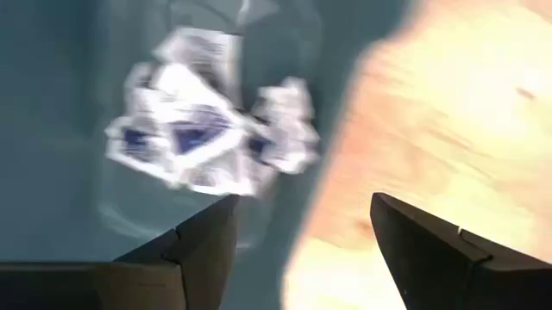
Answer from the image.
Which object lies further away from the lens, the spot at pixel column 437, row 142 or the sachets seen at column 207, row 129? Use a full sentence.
Out of the spot at pixel column 437, row 142 and the sachets seen at column 207, row 129, the one further from the camera is the spot at pixel column 437, row 142.
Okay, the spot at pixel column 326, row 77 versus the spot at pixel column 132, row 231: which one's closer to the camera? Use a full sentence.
Looking at the spot at pixel column 326, row 77 and the spot at pixel column 132, row 231, what sits nearer the lens is the spot at pixel column 326, row 77.
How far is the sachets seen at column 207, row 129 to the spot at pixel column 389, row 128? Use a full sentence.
The distance from the sachets seen at column 207, row 129 to the spot at pixel column 389, row 128 is 11.2cm.
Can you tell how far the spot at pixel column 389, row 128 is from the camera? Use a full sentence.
Looking through the camera, the spot at pixel column 389, row 128 is about 17.6cm away.
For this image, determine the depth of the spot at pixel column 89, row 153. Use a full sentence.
Along the camera's viewing axis, the spot at pixel column 89, row 153 is 17.0cm out.
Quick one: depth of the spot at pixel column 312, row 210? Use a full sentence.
The picture puts the spot at pixel column 312, row 210 at a depth of 19.8cm.
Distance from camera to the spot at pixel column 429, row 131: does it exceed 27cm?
no
